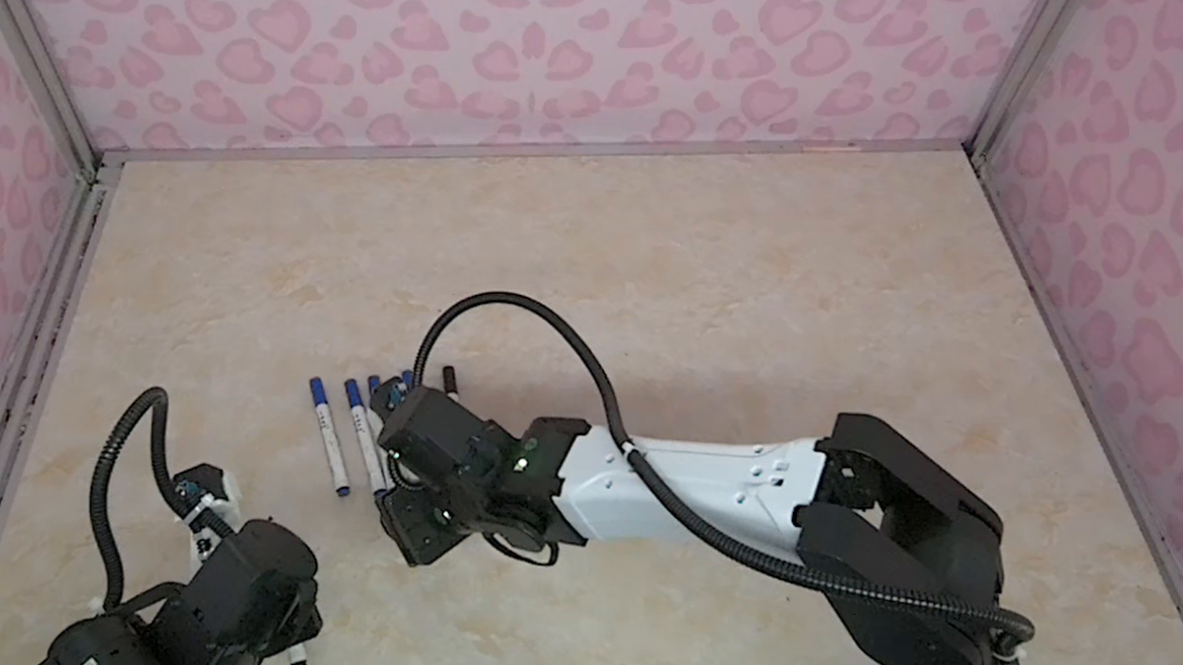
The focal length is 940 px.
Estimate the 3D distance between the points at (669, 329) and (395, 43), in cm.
47.2
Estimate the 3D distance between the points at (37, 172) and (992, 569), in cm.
109.2
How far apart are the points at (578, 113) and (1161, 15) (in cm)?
62.9
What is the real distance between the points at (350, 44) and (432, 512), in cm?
59.6
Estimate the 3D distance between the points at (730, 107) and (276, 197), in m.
0.60
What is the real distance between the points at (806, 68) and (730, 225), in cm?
22.1
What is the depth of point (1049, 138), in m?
1.14
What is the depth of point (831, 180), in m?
1.21
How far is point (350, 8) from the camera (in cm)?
110.5
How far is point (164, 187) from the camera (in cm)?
120.6
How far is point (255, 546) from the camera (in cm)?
58.9
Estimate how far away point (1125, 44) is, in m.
1.00
